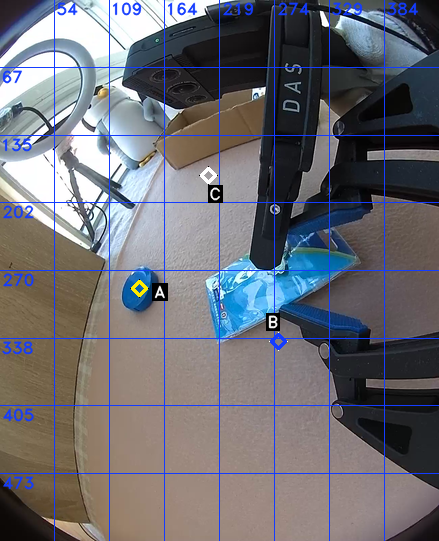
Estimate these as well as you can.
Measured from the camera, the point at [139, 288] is 8.0 in away.
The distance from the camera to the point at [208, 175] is 10.5 in.
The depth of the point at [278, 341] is 5.1 in.
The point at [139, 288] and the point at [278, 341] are 5.9 in apart.
